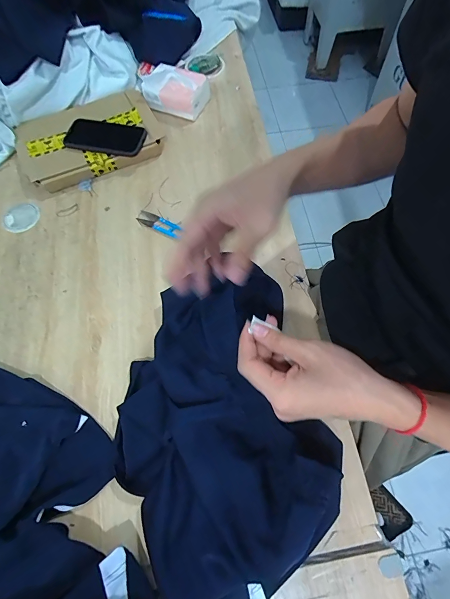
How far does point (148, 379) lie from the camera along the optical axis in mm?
451

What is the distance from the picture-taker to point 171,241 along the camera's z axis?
58.4 cm

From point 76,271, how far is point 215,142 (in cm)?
39.2

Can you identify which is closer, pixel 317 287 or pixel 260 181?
pixel 260 181

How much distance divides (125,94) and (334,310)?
674mm

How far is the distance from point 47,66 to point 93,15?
136 millimetres

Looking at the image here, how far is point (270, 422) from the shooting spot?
408mm

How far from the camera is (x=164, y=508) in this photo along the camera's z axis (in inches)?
14.99

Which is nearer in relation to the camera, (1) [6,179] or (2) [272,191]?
(2) [272,191]

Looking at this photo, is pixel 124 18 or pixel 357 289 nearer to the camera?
pixel 357 289

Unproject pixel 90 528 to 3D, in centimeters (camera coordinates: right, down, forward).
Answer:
(-17.0, 29.3, 41.1)

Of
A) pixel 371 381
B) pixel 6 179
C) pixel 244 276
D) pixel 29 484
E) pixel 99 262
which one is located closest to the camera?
pixel 371 381

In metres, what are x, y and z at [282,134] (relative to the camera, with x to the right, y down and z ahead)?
(0.350, -0.990, 1.899)

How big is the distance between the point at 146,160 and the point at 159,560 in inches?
26.33

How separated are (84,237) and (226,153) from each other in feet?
1.088

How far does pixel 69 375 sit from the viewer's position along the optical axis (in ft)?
1.632

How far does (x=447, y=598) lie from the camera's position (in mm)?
976

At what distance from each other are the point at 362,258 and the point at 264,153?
395mm

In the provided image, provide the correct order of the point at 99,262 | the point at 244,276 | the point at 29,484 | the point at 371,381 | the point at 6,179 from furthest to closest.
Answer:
the point at 6,179
the point at 99,262
the point at 29,484
the point at 244,276
the point at 371,381

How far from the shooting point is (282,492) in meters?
0.362

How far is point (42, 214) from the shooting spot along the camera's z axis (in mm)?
632

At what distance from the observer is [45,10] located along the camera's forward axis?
0.663 metres

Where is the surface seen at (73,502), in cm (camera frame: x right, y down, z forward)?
(-18.8, 25.6, 40.5)
